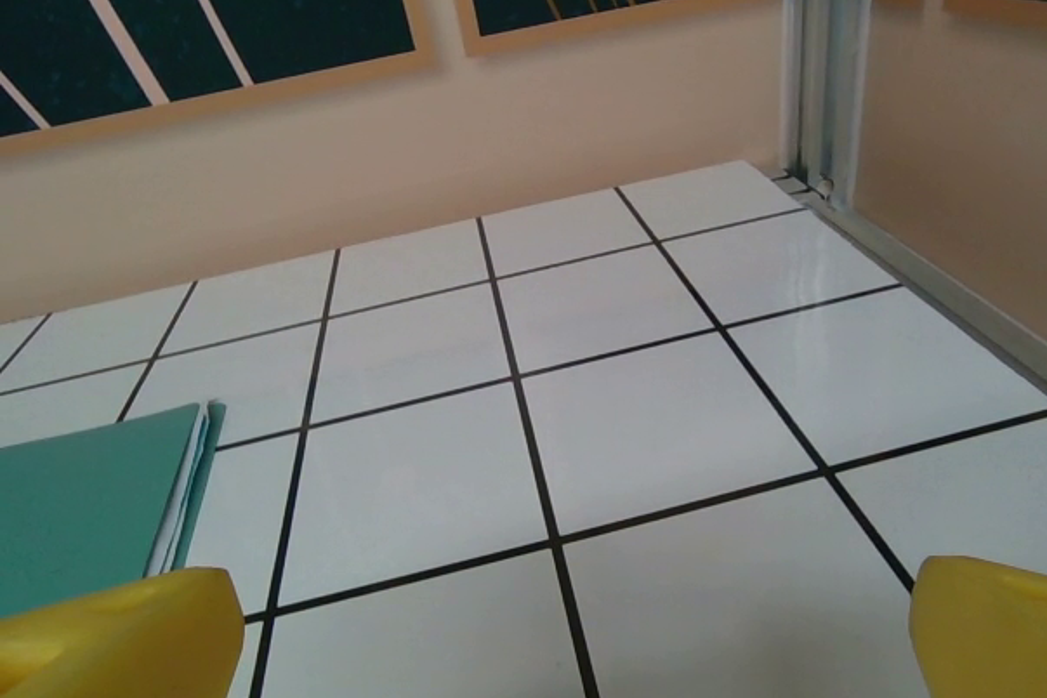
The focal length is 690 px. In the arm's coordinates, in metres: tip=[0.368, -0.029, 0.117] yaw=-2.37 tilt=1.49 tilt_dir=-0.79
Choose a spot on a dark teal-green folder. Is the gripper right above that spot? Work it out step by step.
Dark teal-green folder: at (82, 495)
Where the gripper would land: below the image
Error right in the image ≈ -0.227 m
Error up in the image ≈ 0.157 m
Image right, in the arm's axes = (cos(yaw), sin(yaw)) = (cos(-2.37), sin(-2.37)) = (-0.717, -0.697)
Image up, in the arm's axes = (-sin(yaw), cos(yaw)) = (0.697, -0.717)
Move = error right · image right + error up · image up = -0.227 · (-0.717, -0.697) + 0.157 · (0.697, -0.717) = (0.272, 0.046) m
Target = tip + move = (0.368, -0.029) + (0.272, 0.046) = (0.640, 0.017) m
Distance to move = √(0.272² + 0.046²) = 0.276 m
Lined up (within 0.02 m)? 0.276 ≥ 0.02, so no
